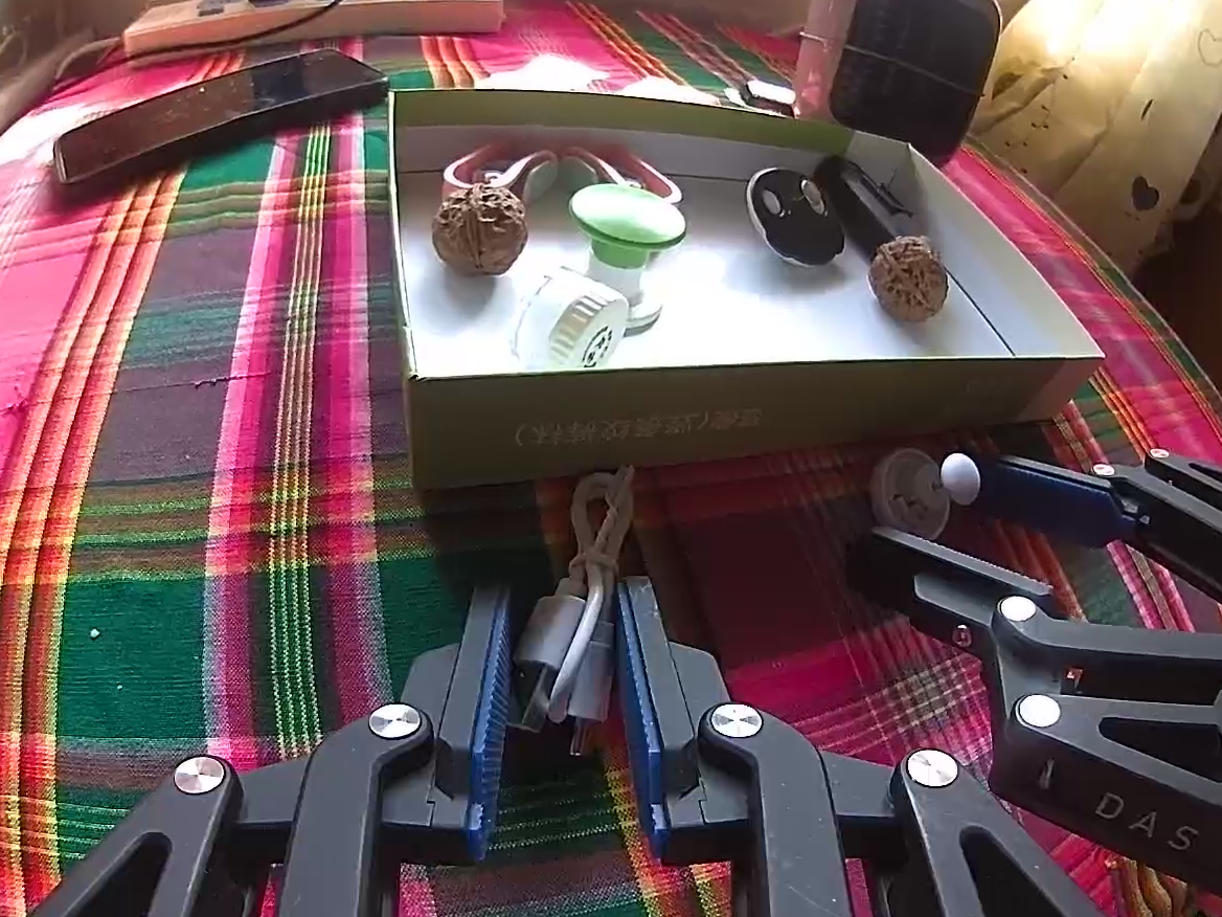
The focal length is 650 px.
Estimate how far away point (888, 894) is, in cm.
5.6
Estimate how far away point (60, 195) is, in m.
0.198
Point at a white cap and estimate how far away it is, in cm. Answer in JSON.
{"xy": [573, 319], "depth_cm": 14.6}
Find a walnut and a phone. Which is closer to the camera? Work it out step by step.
Walnut: at (475, 224), depth ≈ 17.3 cm
Phone: at (307, 87), depth ≈ 25.2 cm
Depths: 17.3 < 25.2
Closer to the camera: walnut
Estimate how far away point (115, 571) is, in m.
0.117
